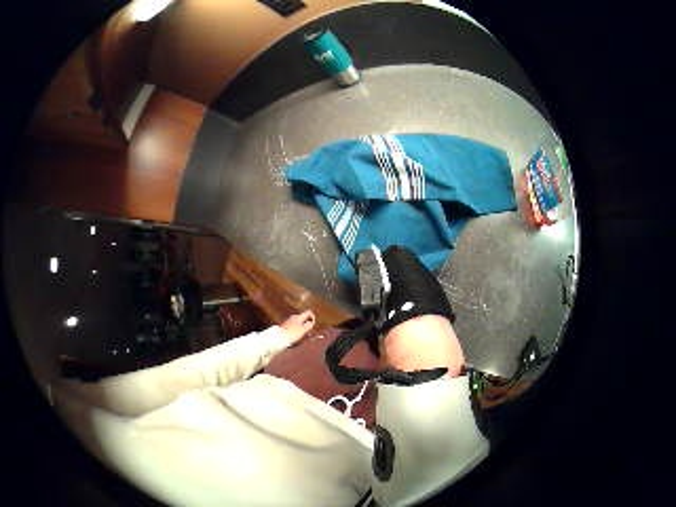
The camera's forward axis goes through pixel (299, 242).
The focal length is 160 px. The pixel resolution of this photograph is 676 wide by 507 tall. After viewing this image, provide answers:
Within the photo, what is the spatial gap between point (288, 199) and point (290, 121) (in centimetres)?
29.0

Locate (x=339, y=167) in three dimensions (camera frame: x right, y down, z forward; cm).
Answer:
(7.4, -14.2, 29.1)

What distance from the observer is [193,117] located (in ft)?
1.884

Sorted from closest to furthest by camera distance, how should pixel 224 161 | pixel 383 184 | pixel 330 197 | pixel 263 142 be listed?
pixel 383 184
pixel 330 197
pixel 263 142
pixel 224 161

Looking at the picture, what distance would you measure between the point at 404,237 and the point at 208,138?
92.0cm

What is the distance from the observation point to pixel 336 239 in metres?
0.332

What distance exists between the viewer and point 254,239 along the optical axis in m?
0.526

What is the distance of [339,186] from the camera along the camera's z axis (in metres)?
0.302

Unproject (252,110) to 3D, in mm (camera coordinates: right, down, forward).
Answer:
(-227, -630, 628)

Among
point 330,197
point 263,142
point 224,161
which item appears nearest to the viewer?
point 330,197

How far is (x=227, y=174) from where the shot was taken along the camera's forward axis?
2.423 feet

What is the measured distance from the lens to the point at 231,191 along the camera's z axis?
0.678 metres

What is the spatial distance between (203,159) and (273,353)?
0.877 meters

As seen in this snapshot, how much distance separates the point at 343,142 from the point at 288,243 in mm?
273

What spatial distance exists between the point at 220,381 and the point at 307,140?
0.623 m

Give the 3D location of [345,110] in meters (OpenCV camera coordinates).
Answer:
(0.115, -0.336, 0.336)

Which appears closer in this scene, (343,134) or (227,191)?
(343,134)

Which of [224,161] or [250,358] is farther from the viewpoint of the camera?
[224,161]

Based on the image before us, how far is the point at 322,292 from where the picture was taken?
0.347 metres

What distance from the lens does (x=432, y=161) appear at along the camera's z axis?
0.196 meters

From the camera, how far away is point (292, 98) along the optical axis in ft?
1.570

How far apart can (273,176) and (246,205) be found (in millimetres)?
164

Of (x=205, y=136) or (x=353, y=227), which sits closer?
(x=353, y=227)
